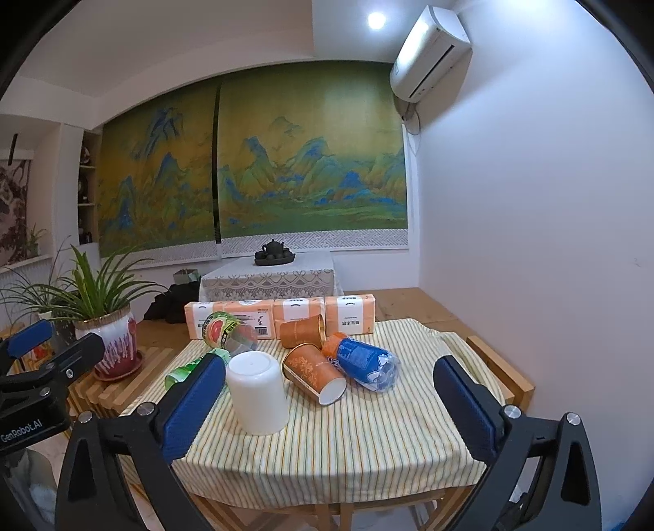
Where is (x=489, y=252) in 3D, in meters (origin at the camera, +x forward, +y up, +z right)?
(1.006, 0.145, 0.761)

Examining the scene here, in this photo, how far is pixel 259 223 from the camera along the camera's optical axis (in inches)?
72.88

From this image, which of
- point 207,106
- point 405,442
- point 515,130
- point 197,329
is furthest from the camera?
point 207,106

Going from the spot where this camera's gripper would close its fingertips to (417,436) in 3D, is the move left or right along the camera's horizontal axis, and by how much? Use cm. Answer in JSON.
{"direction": "right", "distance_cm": 11.3}

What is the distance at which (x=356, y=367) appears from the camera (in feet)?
1.205

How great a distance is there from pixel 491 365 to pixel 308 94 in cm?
209.5

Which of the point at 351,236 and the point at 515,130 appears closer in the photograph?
the point at 515,130

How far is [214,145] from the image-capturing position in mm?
1653

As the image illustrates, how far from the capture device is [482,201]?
1005 millimetres

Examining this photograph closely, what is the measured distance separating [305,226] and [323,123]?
83.4 centimetres

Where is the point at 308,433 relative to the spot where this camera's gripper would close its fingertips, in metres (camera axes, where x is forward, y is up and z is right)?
(0.158, -0.161, -0.026)

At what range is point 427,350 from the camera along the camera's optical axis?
18.42 inches

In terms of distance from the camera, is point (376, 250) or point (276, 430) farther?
point (376, 250)

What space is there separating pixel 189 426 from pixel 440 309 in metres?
1.637

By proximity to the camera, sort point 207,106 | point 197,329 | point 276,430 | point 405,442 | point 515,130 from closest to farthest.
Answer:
point 405,442
point 276,430
point 197,329
point 515,130
point 207,106

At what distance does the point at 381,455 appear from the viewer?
24.3 cm

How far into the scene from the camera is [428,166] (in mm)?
1550

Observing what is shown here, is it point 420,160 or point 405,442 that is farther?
point 420,160

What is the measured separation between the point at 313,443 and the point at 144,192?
7.826 feet

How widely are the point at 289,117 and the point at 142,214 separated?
1519 mm

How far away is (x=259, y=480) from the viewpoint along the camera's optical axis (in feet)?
0.722

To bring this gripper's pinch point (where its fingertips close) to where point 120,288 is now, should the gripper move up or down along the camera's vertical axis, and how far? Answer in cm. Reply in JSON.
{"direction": "up", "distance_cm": 2.5}

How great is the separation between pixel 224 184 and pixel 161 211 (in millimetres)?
632

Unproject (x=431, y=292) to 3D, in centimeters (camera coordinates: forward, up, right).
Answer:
(176.0, -7.2, 76.3)

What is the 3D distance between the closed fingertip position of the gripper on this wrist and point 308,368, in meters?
0.238

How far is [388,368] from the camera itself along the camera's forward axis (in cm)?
35.2

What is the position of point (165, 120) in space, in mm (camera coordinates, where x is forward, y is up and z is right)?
(1547, 1453, -1456)
